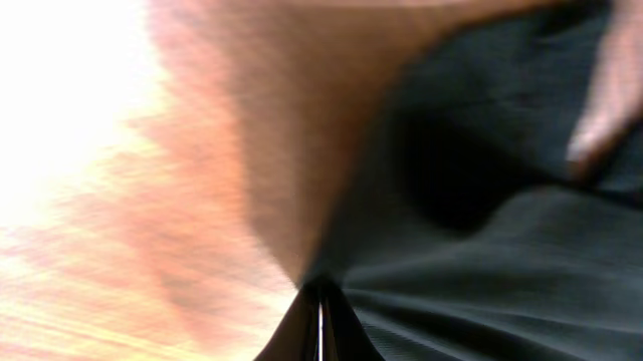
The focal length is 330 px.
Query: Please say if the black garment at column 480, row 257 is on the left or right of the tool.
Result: right
